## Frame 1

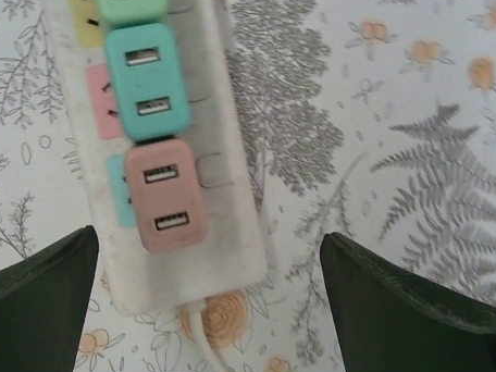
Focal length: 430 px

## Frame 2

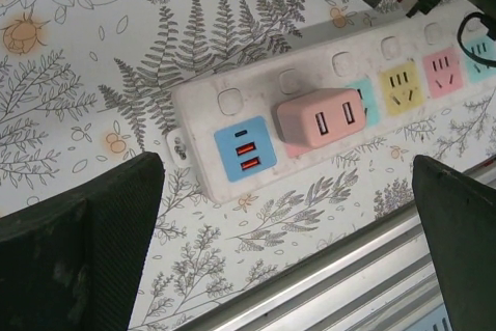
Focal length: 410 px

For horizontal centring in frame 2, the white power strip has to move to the left.
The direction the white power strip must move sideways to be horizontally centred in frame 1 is right.
